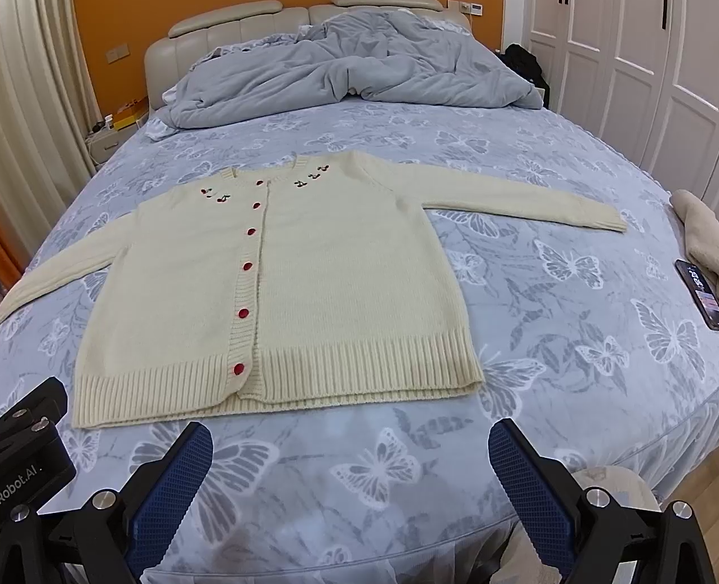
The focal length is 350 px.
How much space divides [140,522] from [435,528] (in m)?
0.254

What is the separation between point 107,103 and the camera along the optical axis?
60.44 inches

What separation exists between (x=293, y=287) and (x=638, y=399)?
0.428 m

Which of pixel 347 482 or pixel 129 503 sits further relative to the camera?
pixel 347 482

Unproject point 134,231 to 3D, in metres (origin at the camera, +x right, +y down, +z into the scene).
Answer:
(-0.409, -0.123, 0.540)

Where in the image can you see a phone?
(702, 293)

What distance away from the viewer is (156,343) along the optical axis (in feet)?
1.171

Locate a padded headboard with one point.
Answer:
(235,16)

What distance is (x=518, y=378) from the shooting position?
322 millimetres

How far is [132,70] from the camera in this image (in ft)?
4.772

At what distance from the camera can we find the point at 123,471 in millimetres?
255

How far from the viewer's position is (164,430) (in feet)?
0.948

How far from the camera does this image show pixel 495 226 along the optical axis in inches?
20.07

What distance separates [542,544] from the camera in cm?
6.5

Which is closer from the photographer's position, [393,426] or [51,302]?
[393,426]

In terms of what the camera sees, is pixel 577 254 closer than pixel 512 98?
Yes

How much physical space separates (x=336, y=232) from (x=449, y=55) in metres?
1.341

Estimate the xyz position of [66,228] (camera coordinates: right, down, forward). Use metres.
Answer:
(-0.703, -0.180, 0.617)

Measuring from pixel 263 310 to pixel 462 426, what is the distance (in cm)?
24.3
